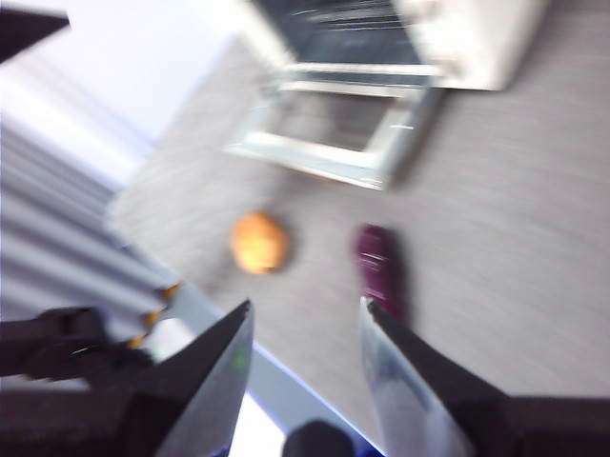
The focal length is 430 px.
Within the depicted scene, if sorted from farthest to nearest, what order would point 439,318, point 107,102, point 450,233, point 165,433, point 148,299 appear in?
point 148,299
point 107,102
point 450,233
point 439,318
point 165,433

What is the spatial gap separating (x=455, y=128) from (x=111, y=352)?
49.9cm

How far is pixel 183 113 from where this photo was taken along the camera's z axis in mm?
879

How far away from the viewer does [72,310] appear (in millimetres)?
522

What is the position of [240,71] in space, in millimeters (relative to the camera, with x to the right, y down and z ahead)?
(-140, -302, 836)

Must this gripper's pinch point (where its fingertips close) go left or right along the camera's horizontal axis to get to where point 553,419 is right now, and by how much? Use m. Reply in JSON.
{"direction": "right", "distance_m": 0.031}

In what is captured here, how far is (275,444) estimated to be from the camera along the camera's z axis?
44.9 centimetres

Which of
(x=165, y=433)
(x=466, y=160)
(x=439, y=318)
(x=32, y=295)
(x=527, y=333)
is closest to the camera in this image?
(x=165, y=433)

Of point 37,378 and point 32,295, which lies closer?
point 37,378

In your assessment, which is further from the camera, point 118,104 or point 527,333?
point 118,104

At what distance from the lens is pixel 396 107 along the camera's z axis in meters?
0.553

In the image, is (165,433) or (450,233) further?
(450,233)

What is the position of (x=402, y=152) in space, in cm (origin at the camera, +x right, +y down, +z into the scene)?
(11.0, -9.0, 52.3)

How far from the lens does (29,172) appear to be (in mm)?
1359

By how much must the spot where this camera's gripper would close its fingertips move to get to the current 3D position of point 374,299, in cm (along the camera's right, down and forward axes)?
(6.1, 4.7, 29.4)

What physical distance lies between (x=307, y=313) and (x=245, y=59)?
22.40 inches

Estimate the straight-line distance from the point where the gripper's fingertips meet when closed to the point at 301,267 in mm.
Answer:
404

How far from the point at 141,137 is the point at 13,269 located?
0.599 meters

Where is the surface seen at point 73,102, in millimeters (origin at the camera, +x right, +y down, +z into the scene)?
(-726, -380, 1314)

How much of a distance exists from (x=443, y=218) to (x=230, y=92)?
0.527 metres

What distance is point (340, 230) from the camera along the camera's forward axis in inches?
20.94

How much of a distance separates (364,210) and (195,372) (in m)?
0.453

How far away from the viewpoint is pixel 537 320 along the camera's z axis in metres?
0.372

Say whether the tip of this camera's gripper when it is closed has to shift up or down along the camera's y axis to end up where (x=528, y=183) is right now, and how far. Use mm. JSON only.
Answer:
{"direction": "up", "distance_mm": 70}

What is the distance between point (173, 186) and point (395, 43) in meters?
0.450

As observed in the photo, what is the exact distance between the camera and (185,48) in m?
1.396

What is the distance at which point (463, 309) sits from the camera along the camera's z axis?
40.9 cm
